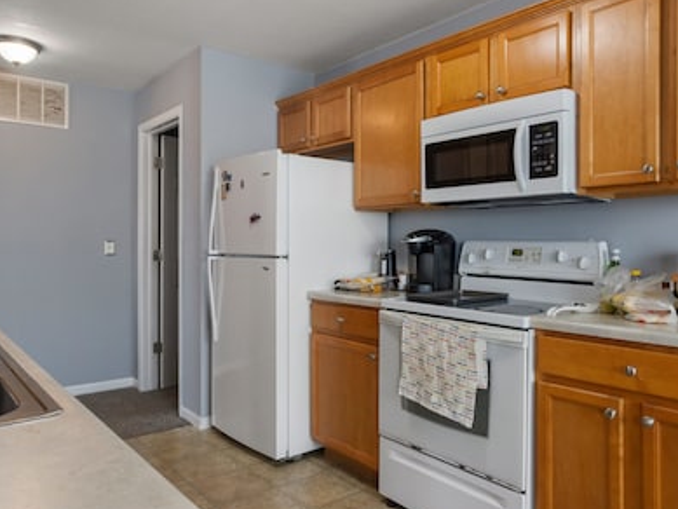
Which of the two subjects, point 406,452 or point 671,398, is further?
point 406,452

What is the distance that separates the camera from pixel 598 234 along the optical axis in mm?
2384

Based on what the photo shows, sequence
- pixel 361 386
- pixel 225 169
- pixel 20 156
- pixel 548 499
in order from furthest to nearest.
pixel 20 156 > pixel 225 169 > pixel 361 386 > pixel 548 499

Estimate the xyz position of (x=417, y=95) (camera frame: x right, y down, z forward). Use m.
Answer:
(0.40, -0.81, 2.80)

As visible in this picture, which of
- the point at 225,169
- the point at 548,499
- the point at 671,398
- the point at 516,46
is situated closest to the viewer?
the point at 671,398

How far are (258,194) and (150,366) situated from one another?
2194 millimetres

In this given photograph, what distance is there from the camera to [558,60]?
2.20 meters

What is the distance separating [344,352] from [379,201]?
0.83 meters

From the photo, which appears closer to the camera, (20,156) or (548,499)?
(548,499)

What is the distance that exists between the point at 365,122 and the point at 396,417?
5.23ft

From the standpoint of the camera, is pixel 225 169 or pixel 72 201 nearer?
pixel 225 169

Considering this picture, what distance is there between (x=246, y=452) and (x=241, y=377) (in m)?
0.42

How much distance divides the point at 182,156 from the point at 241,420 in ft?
5.92

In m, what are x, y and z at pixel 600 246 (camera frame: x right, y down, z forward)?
(1.11, -0.03, 2.32)

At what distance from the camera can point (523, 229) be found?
2.69 m

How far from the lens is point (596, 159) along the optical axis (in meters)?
2.09

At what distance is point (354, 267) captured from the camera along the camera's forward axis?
3.29 m

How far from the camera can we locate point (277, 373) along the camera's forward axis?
3.02m

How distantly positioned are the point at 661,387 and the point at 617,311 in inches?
16.9

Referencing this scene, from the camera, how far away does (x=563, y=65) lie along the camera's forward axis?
2183 millimetres

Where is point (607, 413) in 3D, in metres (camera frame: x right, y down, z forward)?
(0.86, 0.51, 1.77)

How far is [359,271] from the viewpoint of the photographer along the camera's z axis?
130 inches

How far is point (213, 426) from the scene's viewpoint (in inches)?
145
